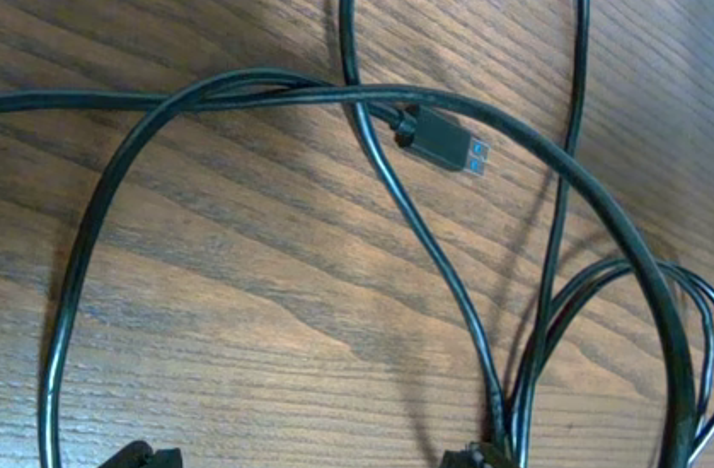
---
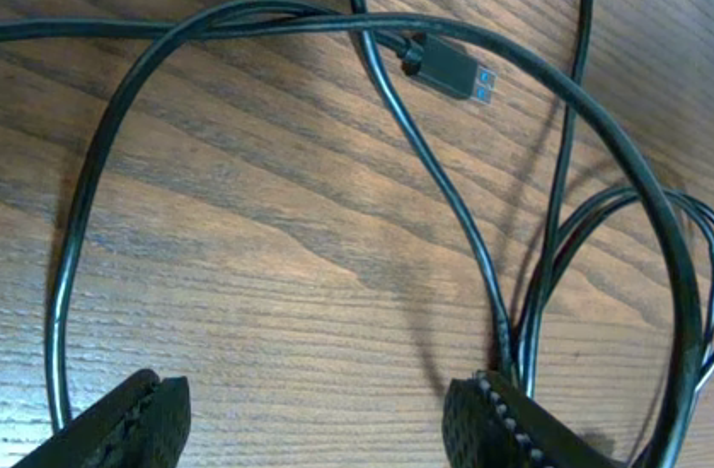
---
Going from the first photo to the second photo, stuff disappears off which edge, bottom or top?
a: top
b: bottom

a: top

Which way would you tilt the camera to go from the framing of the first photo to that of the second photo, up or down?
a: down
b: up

a: down

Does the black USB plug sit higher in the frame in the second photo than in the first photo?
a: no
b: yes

b: yes

